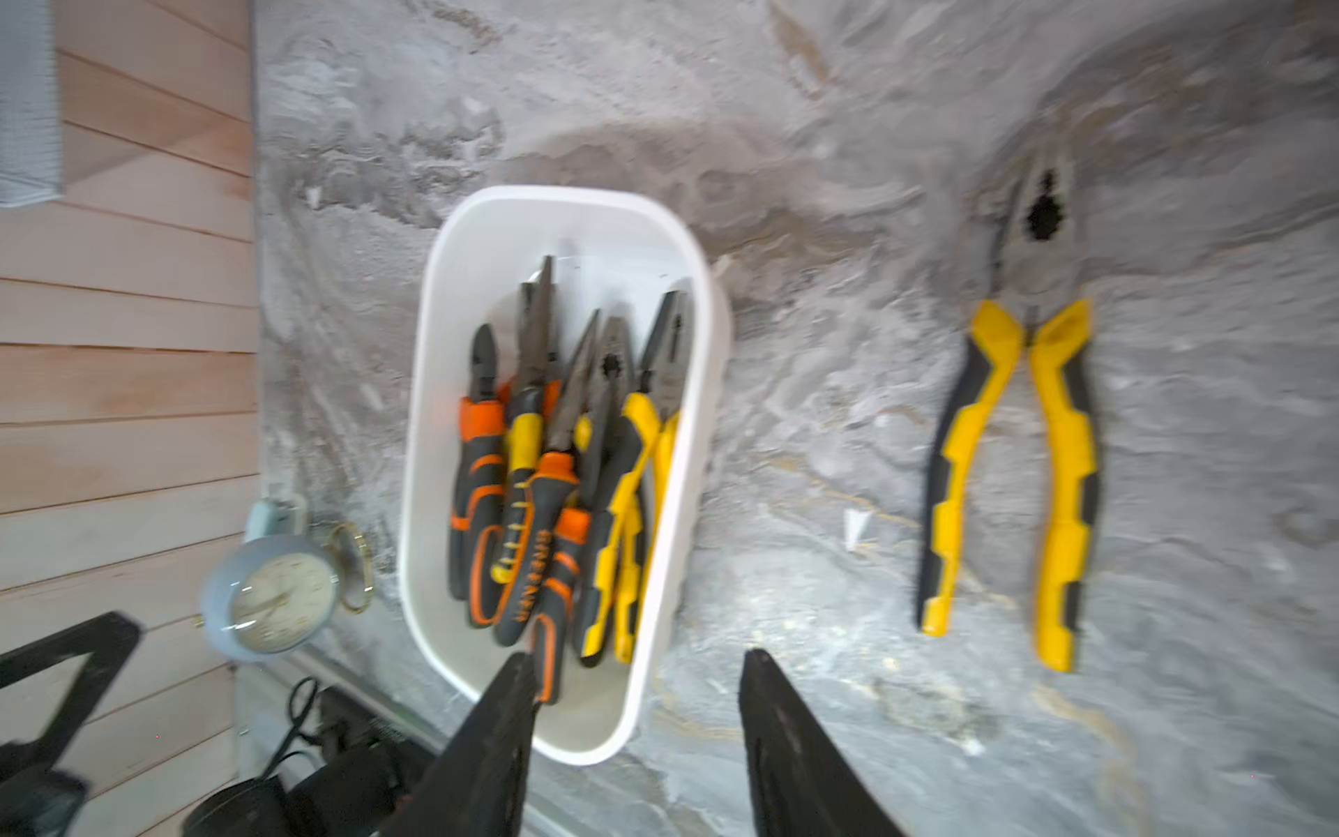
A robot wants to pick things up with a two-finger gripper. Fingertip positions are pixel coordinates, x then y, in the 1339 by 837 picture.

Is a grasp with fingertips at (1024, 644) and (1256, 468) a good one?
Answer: No

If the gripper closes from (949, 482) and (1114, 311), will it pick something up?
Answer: No

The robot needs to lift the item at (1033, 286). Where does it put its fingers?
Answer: [[911, 395], [1144, 412]]

